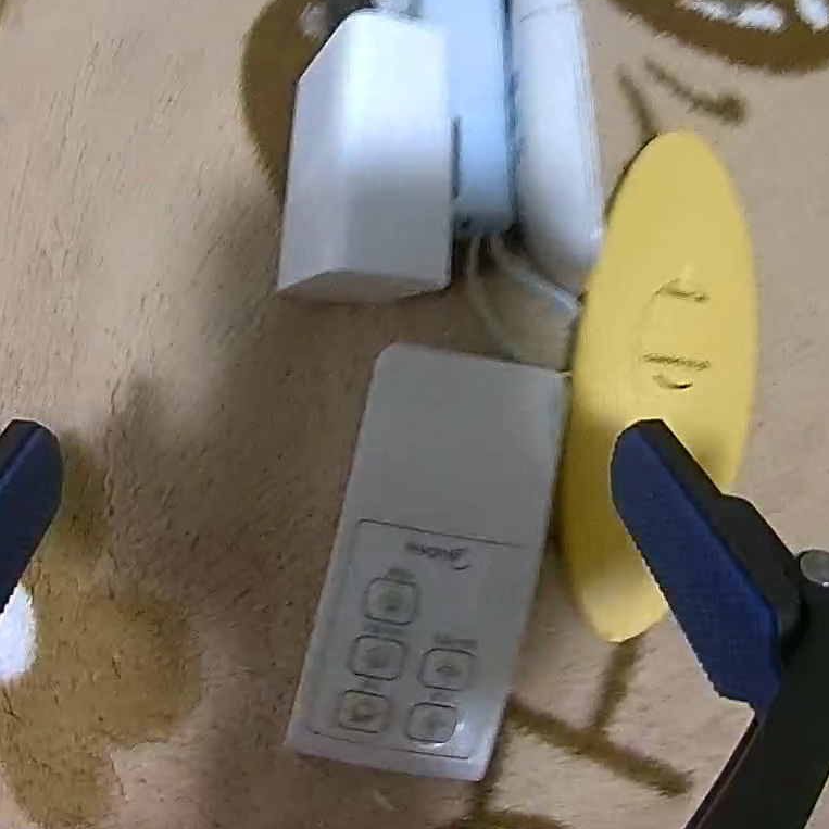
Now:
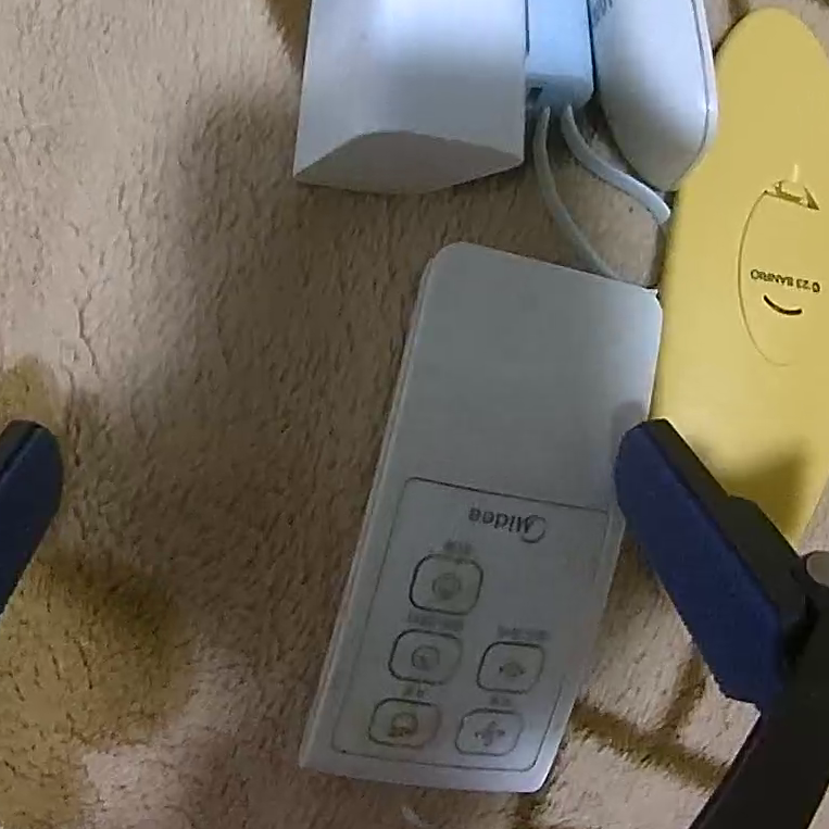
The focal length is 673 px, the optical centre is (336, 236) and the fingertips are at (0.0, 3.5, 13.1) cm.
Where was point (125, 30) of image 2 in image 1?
[140, 166]
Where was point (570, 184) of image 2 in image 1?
[498, 290]
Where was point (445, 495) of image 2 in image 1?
[388, 532]
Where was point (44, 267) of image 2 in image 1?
[79, 359]
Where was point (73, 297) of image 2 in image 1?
[105, 383]
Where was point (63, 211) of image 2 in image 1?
[94, 314]
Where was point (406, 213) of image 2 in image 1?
[365, 319]
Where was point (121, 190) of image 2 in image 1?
[142, 300]
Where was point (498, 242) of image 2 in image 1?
[435, 340]
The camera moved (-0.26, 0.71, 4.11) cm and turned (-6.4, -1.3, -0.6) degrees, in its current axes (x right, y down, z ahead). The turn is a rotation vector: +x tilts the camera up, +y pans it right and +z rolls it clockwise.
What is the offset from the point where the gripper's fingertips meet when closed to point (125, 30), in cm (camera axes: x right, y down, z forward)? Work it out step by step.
Same point in image 1: (140, 166)
Lens distortion: too large to triangulate
Estimated depth ≈ 15.6 cm
Right of the camera ≈ -5.3 cm
Down from the camera ≈ -5.1 cm
From the fingertips = (right, down, depth) - fingertips = (-5.3, -5.1, 15.6) - (0.0, 3.5, 13.1) = (-5.3, -8.6, 2.5) cm
If I closed now, would that point be between the fingertips? no
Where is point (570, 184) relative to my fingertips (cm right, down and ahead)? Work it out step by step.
Same point in image 1: (498, 290)
Lens distortion: too large to triangulate
Estimated depth ≈ 13.8 cm
Right of the camera ≈ 5.0 cm
Down from the camera ≈ -1.1 cm
From the fingertips = (right, down, depth) - fingertips = (5.0, -1.1, 13.8) - (0.0, 3.5, 13.1) = (5.0, -4.6, 0.7) cm
If I closed now, would that point be between the fingertips? no
